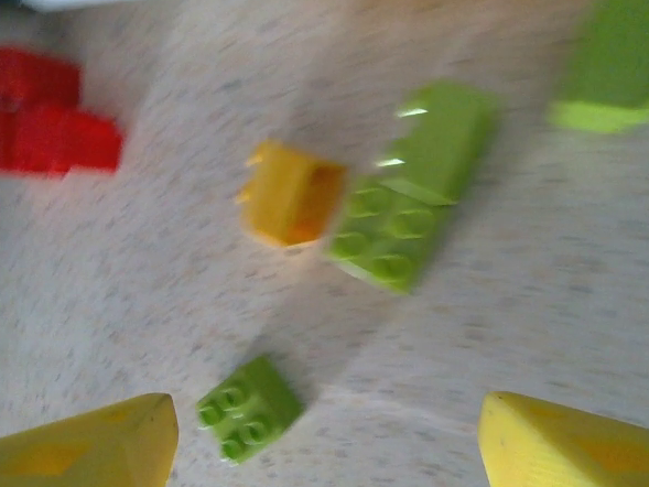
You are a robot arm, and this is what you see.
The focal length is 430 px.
(1) pointing at the green brick near (386,239): required horizontal and vertical move
Solution: Right 2.0cm and up 1.4cm.
(2) What distance is the green lego near (250,409) from the robot's fingertips?
A: 8.8cm B: 14.8cm C: 24.9cm
Solution: A: 8.8cm
(3) Along the gripper's pointing direction, how far is the fingertip plane from the green brick near (386,239)?
A: 6.0cm B: 61.4cm C: 13.1cm D: 28.3cm
Solution: A: 6.0cm
